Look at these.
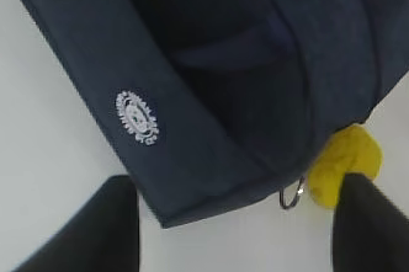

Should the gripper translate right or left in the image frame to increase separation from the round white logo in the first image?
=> right
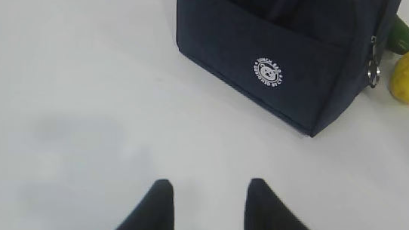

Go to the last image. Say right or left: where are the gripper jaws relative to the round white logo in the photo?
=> left
